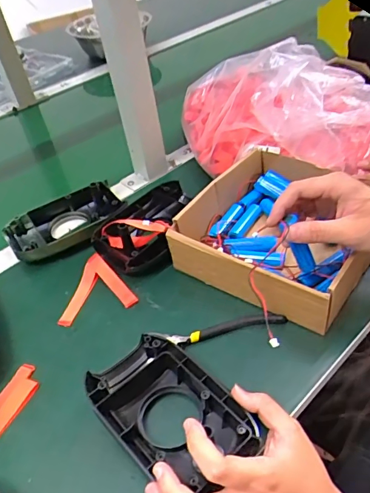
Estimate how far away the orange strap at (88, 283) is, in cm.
53.3
